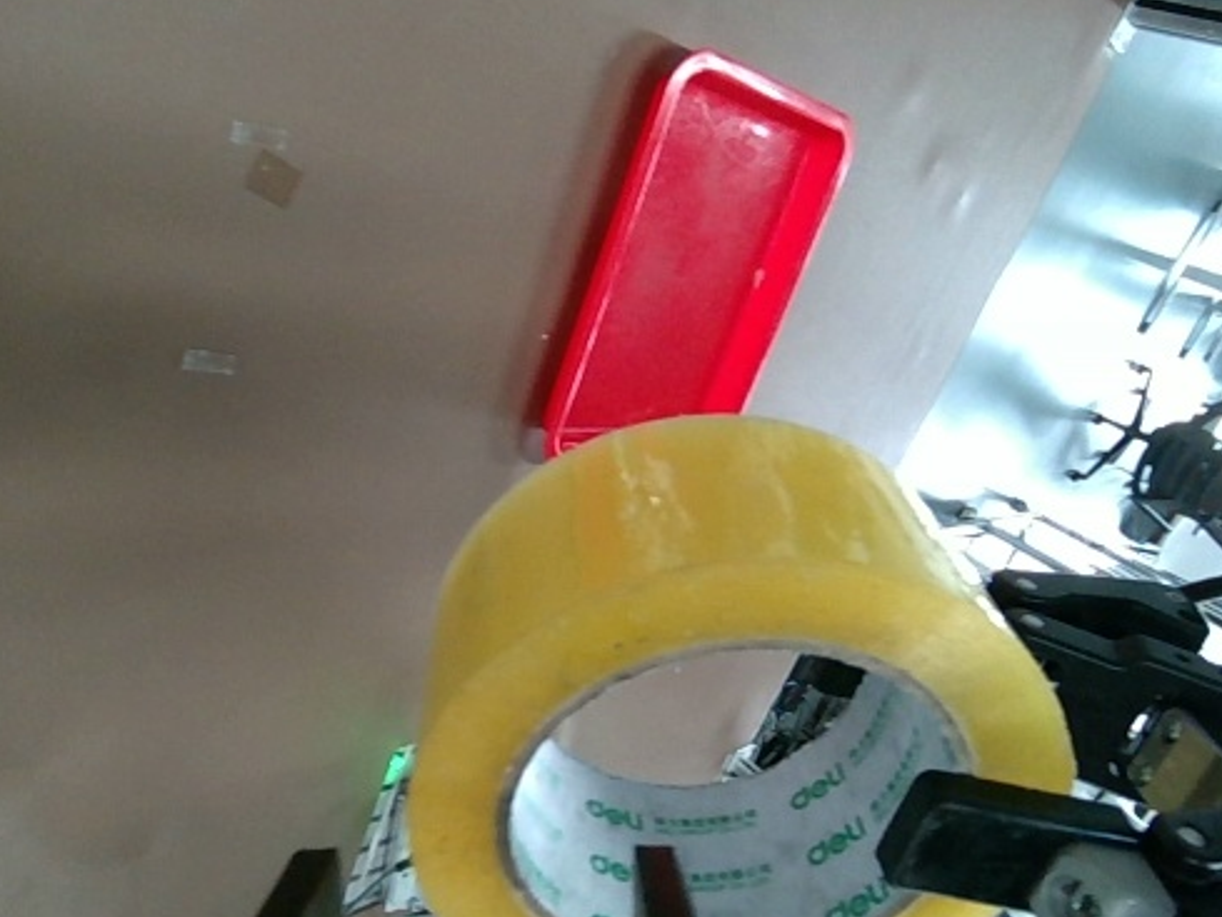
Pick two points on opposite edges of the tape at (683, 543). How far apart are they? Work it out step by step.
Physical size ≈ 13.3 cm
Edge pixels: (423, 733), (1052, 693)
Apparent size = √((1052 - 423)² + (733 - 693)²) = 630 px
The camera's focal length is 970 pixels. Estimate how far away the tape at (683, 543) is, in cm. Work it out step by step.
Depth = focal length × physical size / apparent size = 970 × 13.3 / 630 = 20.5 cm
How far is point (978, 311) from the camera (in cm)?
132.4
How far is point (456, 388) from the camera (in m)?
0.724
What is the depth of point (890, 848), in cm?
21.4
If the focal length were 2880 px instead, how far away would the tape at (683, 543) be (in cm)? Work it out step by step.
Depth = focal length × physical size / apparent size = 2880 × 13.3 / 630 = 60.8 cm
